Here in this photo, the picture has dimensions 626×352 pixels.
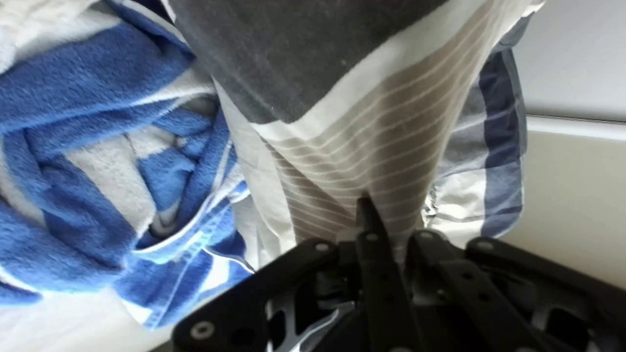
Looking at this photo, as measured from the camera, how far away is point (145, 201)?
36.1cm

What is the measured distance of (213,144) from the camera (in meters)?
0.398

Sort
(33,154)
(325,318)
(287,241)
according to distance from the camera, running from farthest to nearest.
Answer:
(287,241), (33,154), (325,318)

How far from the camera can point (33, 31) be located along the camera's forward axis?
26.0 centimetres

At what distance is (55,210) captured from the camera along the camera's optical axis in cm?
31.0

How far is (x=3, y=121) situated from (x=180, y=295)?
1.014 ft

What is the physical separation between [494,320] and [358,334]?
0.030 meters

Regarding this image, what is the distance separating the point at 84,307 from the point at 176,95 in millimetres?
258

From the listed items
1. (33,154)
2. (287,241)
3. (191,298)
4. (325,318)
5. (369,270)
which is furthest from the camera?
(191,298)

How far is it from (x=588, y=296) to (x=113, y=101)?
0.344 m

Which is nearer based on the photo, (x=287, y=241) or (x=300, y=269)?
(x=300, y=269)

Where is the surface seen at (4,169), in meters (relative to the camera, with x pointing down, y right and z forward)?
(-0.006, -0.251, 0.290)

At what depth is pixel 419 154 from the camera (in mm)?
134

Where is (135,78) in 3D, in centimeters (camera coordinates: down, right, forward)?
(-8.9, -16.0, 32.0)

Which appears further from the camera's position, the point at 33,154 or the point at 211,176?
the point at 211,176

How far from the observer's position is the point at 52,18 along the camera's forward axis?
259 millimetres

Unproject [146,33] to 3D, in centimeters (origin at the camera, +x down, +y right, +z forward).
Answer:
(-13.5, -15.9, 33.7)

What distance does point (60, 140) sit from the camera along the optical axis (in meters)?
0.304

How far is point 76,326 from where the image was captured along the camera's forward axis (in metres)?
0.399

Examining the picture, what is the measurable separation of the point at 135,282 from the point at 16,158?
203mm

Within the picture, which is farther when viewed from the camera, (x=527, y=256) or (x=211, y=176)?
(x=211, y=176)

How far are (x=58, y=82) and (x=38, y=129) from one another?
0.141ft

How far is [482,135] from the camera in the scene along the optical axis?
1.605 feet
